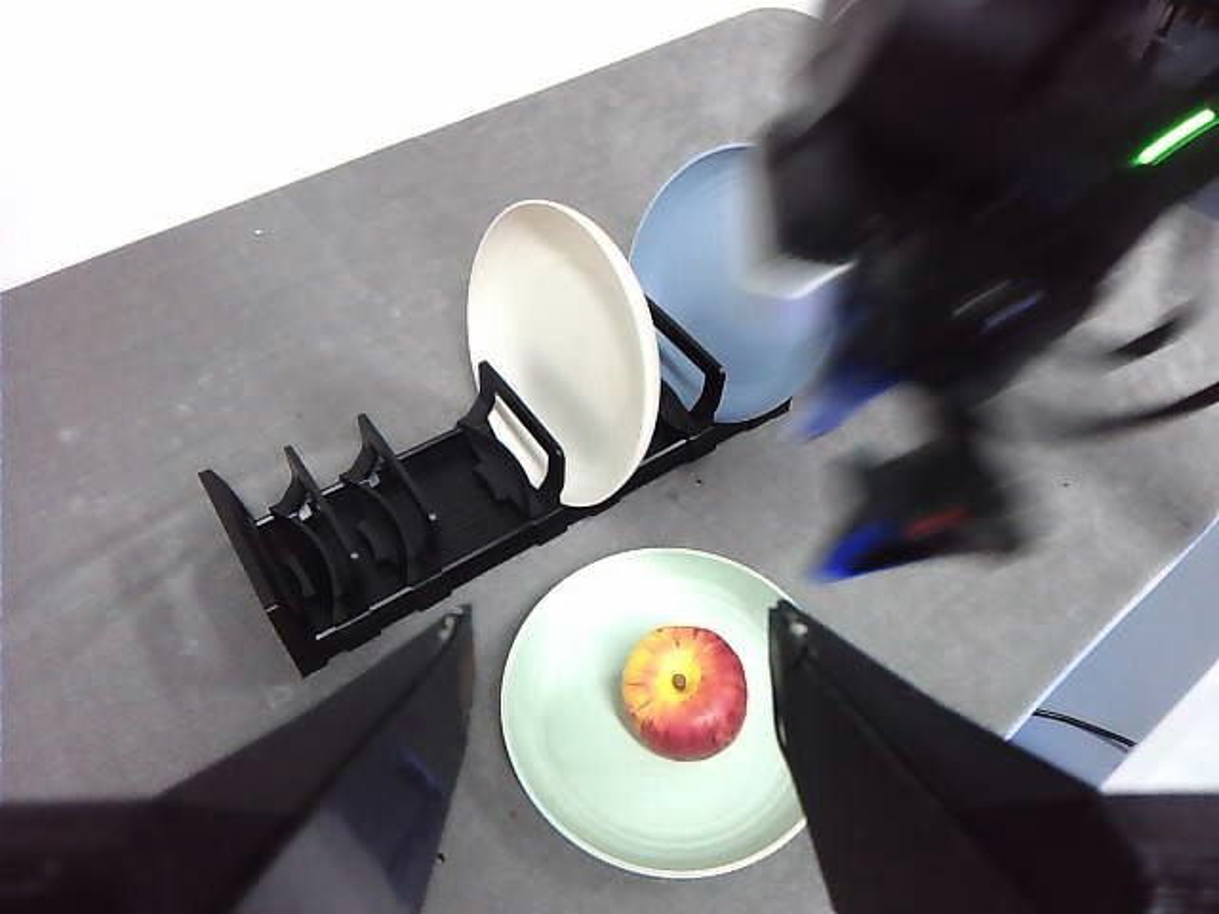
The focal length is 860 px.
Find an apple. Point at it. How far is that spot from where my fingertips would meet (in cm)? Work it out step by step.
Where the fingertips would meet: pixel (623, 632), depth ~ 13.3 cm
Apple: pixel (682, 676), depth ~ 47.0 cm
Forward = object depth - fingertip depth = 47.0 - 13.3 = 33.7 cm
Right of the fingertips ~ 3.2 cm
Down from the fingertips ~ 9.2 cm
Distance = sqrt(forward**2 + right**2 + down**2) = sqrt(33.7**2 + 3.2**2 + 9.2**2) = 35.1 cm
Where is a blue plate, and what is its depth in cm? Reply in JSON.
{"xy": [764, 322], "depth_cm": 62.7}
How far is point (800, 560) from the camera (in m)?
0.60
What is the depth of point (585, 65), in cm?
101.2
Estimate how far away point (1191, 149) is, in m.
0.25
